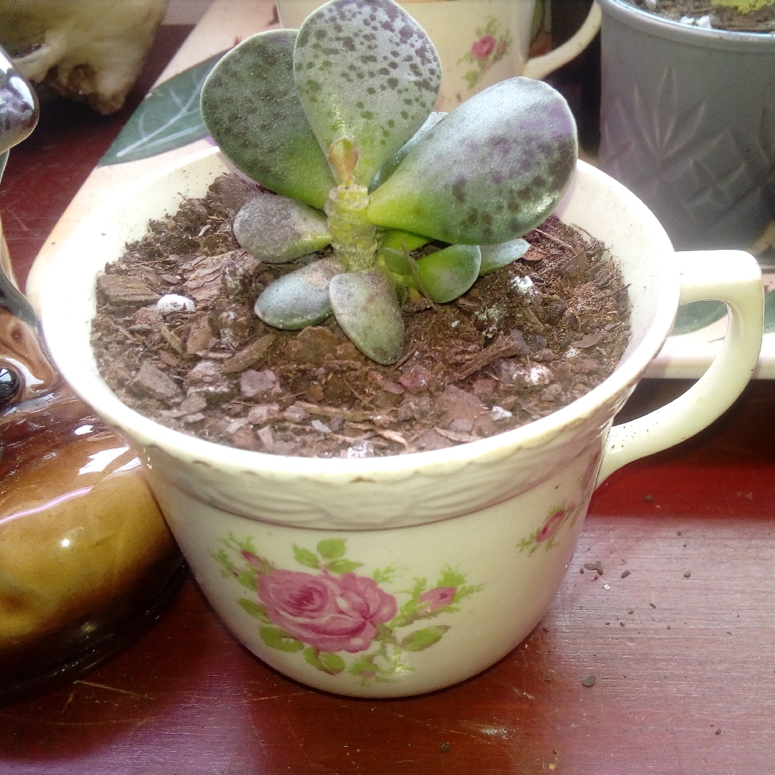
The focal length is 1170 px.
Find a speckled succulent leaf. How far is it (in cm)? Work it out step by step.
Location: (484, 167)
Endpoints: (377, 224), (571, 115)
Size in the image = √((571 - 377)² + (224 - 115)²) = 223 px
Physical size ≈ 3.0 cm
Depth = focal length · physical size / size in the image = 1170 · 3.0 / 223 = 15.7 cm
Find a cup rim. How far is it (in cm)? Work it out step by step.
Location: (325, 468)
Endpoints: (50, 347), (641, 375)
Size in the image = √((641 - 50)² + (375 - 347)²) = 592 px
Physical size ≈ 7.8 cm
Depth = focal length · physical size / size in the image = 1170 · 7.8 / 592 = 15.4 cm
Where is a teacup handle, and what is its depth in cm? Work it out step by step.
Location: (722, 371)
Endpoints: (597, 485), (753, 257)
Size in the image = √((753 - 597)² + (485 - 257)²) = 276 px
Physical size ≈ 4.3 cm
Depth = focal length · physical size / size in the image = 1170 · 4.3 / 276 = 18.2 cm
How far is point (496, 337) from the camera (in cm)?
17.6
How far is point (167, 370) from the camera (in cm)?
17.2
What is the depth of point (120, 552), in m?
0.198
